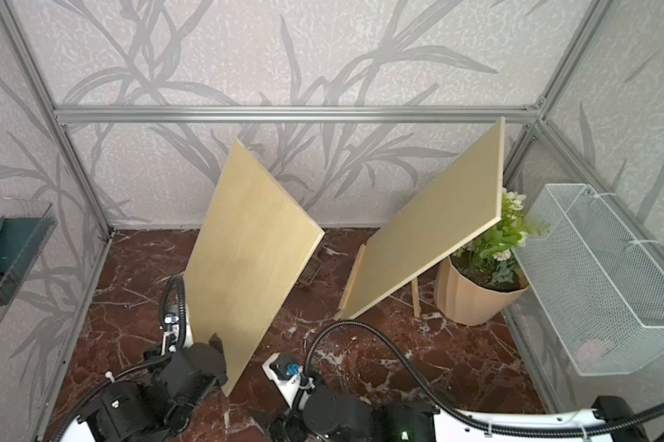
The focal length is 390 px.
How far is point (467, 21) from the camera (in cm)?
82.6
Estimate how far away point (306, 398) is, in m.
0.601
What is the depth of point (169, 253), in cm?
117.0
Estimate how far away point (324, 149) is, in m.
1.067
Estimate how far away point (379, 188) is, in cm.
116.2
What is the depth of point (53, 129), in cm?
96.7
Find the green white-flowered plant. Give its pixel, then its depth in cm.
(491, 258), 94.2 cm
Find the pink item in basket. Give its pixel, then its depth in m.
(586, 353), 0.731 m
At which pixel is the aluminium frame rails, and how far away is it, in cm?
(618, 212), 74.2 cm
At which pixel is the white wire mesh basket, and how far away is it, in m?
(604, 289), 0.651 m
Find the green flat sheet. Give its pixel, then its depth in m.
(11, 244), 0.776 m
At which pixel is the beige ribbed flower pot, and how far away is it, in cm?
(461, 299), 92.4 cm
